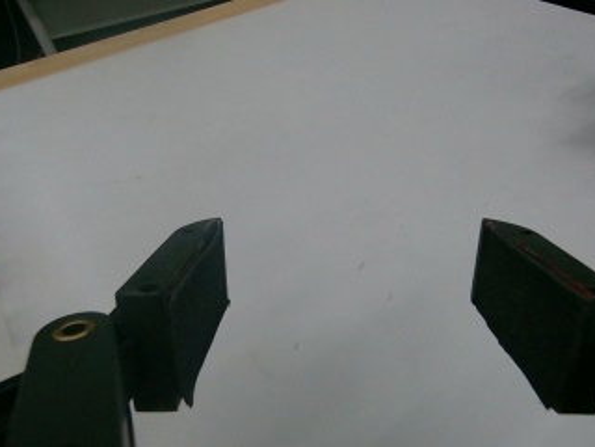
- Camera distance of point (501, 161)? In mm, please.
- about 254 millimeters
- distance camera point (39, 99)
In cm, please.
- about 32.8 centimeters
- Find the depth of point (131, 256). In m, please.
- about 0.218 meters
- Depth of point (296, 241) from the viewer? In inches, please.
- about 8.6 inches
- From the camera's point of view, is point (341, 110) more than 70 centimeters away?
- no
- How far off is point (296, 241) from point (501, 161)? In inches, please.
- about 5.7 inches
